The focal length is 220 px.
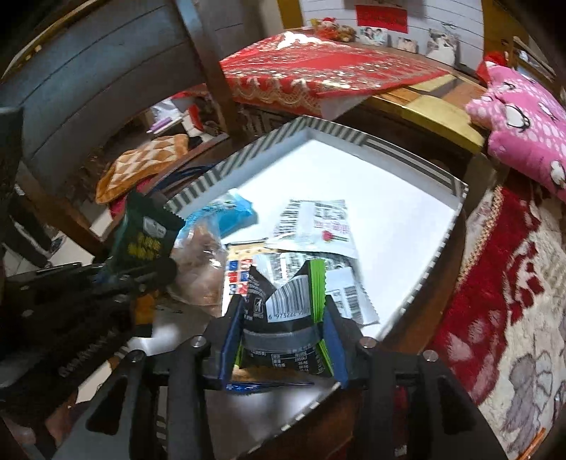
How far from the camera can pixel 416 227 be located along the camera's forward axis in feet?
0.565

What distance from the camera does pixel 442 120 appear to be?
0.257 metres

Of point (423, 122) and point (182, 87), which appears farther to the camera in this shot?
point (423, 122)

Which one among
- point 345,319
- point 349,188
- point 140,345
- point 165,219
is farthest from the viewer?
point 349,188

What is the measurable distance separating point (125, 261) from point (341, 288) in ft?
0.469

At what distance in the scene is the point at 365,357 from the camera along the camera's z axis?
0.068 meters

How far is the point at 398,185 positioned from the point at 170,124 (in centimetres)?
139.5

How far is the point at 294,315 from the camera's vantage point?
98 millimetres

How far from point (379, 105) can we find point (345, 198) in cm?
28.6

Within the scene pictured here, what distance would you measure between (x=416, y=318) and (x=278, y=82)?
2.007 feet

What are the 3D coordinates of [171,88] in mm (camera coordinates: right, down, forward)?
(-162, -231, 230)

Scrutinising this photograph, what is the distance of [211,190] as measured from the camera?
0.233m

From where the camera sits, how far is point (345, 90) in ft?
1.102

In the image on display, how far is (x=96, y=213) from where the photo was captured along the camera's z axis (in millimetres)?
1161

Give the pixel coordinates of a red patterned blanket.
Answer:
(502,283)

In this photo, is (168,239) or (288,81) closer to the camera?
(168,239)

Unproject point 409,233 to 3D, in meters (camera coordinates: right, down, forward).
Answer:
(0.117, -0.010, 0.171)

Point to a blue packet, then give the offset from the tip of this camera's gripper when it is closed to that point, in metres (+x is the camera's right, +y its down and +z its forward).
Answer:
[234,212], offset (-0.045, -0.066, 0.073)

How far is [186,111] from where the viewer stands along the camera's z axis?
119.9 centimetres
